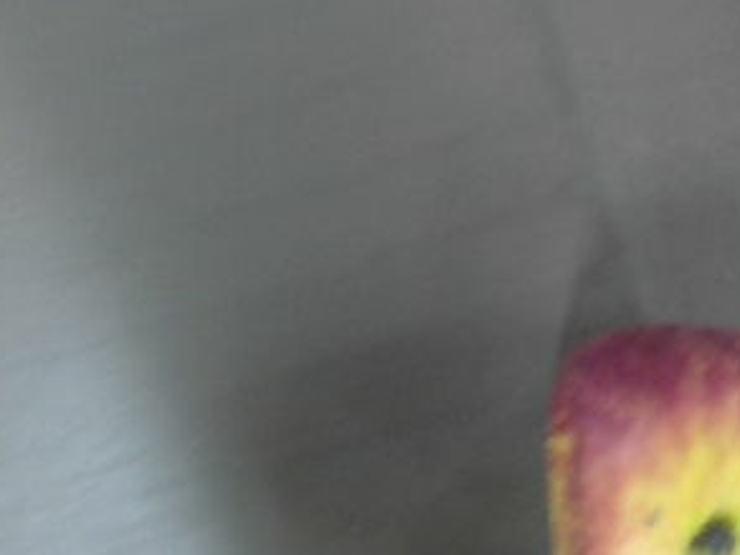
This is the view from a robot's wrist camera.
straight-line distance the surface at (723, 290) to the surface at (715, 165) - 31 mm
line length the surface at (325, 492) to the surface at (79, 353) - 71 mm
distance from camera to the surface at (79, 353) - 297 mm
